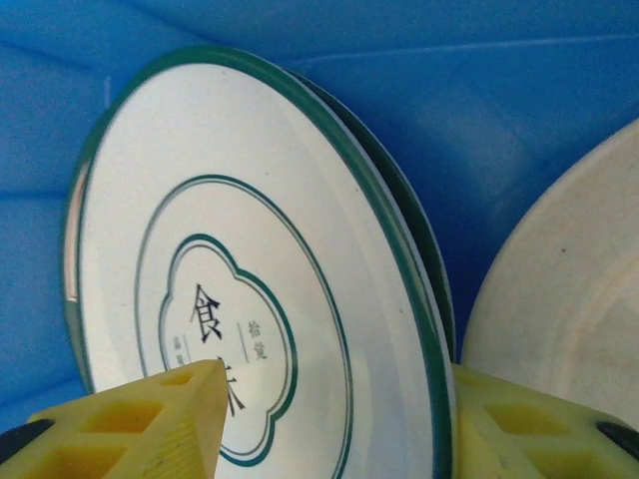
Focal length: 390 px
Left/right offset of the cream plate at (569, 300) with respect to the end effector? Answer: From here, 2.4 in right.
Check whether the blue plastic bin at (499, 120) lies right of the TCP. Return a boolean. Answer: true
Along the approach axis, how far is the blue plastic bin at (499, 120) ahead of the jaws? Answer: Around 1.5 in to go.
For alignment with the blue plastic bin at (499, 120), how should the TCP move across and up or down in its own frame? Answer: It's 1.8 in right and 2.1 in up in the gripper's frame.
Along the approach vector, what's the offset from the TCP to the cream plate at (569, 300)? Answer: Estimated 0.4 in.
